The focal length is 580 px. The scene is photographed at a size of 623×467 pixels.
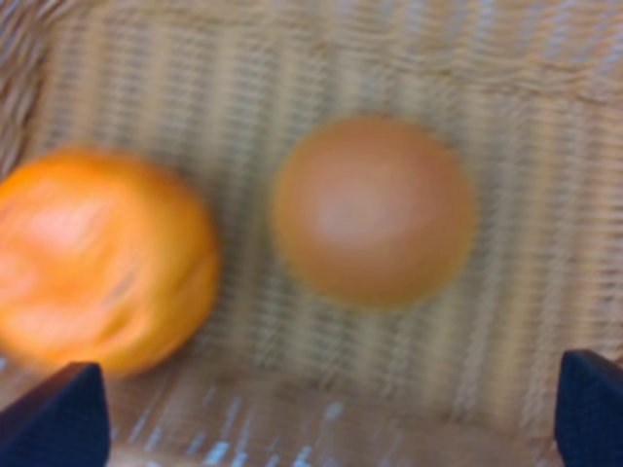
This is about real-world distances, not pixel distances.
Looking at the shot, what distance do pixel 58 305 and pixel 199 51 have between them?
111mm

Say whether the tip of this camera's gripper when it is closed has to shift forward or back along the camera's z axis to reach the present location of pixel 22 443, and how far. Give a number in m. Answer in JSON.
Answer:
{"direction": "back", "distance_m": 0.030}

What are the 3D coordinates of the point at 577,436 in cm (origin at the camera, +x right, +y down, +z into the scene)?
(5.0, 3.7, 11.0)

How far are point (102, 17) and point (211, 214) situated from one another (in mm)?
84

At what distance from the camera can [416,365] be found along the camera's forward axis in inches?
8.51

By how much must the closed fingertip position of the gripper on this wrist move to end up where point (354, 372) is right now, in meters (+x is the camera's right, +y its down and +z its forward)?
(0.012, 0.019, 0.097)

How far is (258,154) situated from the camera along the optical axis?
220mm

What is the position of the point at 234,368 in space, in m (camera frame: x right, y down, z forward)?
(-0.028, 0.048, 0.217)

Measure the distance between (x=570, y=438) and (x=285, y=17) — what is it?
0.162 metres

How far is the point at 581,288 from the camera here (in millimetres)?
217

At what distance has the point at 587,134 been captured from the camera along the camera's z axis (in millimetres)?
221

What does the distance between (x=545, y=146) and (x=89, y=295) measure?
0.167 meters

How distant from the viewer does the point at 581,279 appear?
21.7cm

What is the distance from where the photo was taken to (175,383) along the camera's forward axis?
203 mm

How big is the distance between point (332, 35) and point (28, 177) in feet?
0.373

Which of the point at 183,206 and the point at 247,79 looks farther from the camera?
the point at 247,79

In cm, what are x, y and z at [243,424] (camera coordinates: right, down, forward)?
(-2.1, 6.0, 19.0)

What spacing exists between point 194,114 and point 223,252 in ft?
0.175

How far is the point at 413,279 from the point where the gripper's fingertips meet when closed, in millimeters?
65

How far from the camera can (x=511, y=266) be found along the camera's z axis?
0.714 ft

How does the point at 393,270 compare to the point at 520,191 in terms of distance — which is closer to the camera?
the point at 393,270

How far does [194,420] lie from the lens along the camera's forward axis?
0.615ft

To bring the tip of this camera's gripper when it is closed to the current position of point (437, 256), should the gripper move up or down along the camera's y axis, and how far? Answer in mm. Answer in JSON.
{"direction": "up", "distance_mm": 25}

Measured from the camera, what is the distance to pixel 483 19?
19.6 centimetres

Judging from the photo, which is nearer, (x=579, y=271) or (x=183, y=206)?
(x=183, y=206)
